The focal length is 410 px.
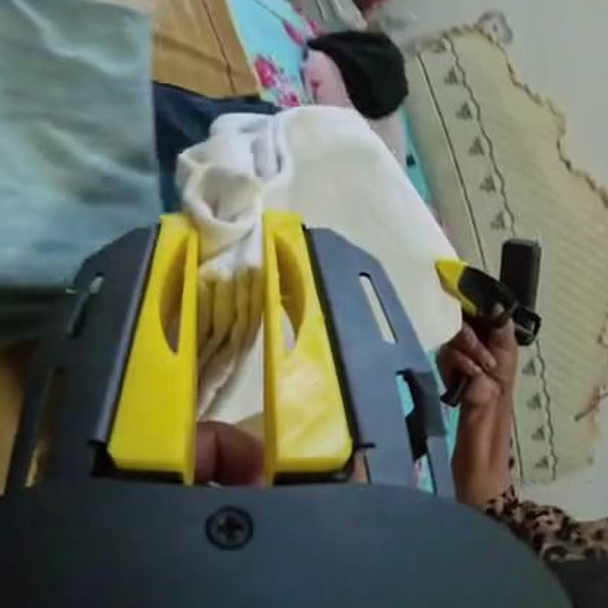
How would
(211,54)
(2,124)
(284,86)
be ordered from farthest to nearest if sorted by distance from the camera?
(284,86) → (211,54) → (2,124)

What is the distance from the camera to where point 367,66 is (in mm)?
937

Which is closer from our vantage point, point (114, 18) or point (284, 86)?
point (114, 18)

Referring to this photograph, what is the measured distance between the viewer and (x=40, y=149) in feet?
0.640

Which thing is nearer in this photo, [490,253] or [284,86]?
[284,86]

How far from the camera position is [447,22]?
64.65 inches

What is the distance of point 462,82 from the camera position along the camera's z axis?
160.7 cm

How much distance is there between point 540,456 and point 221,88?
1976 mm

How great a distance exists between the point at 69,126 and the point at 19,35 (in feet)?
0.241

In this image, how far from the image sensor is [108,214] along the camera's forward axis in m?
0.233

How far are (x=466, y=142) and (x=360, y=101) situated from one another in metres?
0.876

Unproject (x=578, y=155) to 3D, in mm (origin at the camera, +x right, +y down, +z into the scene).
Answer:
(1234, -561, 1543)

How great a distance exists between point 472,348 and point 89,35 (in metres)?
0.433

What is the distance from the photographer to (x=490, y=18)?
1.552m

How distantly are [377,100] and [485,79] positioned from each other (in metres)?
0.936

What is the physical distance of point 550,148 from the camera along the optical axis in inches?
59.51

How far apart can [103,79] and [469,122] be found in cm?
174.8

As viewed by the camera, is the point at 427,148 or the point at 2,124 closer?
the point at 2,124

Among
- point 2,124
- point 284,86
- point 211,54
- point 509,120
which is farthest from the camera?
point 509,120

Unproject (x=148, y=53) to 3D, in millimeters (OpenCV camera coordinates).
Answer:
(-114, -189, 256)

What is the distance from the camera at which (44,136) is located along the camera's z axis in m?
0.197

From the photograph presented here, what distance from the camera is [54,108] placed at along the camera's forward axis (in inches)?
7.94

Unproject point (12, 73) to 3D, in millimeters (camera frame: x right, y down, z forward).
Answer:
(-173, -134, 177)
